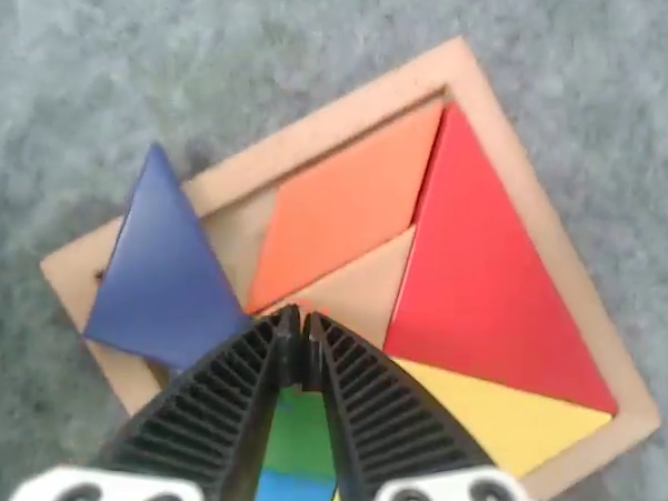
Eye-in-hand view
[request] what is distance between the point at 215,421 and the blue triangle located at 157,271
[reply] The distance is about 0.044 m.
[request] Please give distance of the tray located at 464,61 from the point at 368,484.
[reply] They're about 0.104 m apart.
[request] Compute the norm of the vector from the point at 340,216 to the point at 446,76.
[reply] ~0.046 m
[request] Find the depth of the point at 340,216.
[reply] Roughly 0.130 m from the viewpoint.
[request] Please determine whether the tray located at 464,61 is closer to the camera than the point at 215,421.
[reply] No.
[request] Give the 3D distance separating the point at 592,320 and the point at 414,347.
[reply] Somewhere around 0.051 m.
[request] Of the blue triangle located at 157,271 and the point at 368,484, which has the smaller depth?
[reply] The point at 368,484 is in front.
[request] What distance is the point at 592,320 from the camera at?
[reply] 0.141 m, roughly.
